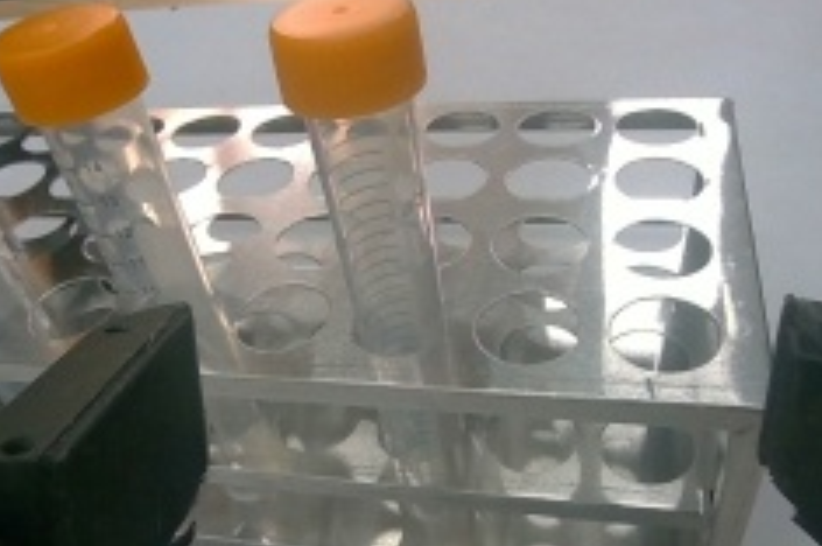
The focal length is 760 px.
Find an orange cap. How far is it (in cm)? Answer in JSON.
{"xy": [344, 33], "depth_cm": 10.1}
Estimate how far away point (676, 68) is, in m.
0.35
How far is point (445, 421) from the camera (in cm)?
14.3
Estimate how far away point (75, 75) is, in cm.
11.1
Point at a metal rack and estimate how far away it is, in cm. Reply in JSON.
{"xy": [585, 190], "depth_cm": 16.5}
